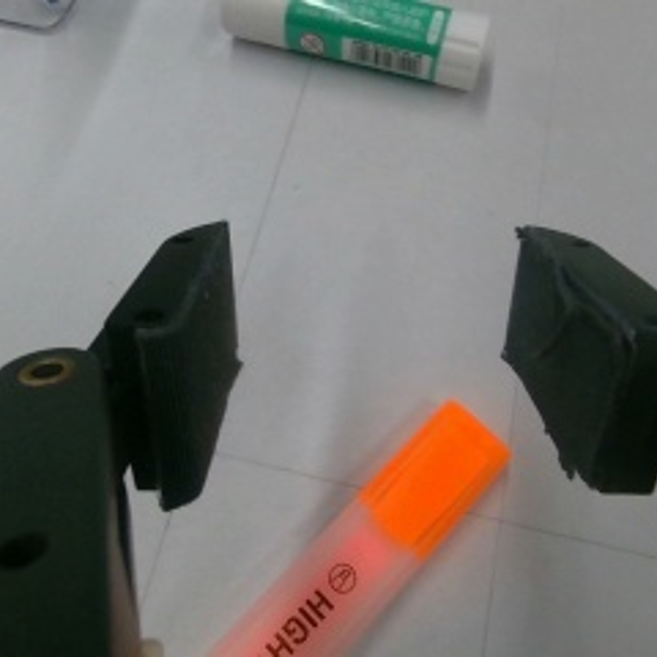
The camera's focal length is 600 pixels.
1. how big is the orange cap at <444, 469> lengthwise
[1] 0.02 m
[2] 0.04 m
2
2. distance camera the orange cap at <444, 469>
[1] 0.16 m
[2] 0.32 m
1
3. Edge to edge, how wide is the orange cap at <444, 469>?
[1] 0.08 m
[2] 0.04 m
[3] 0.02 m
3
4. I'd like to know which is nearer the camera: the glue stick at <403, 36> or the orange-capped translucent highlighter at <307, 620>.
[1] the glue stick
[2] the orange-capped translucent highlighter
2
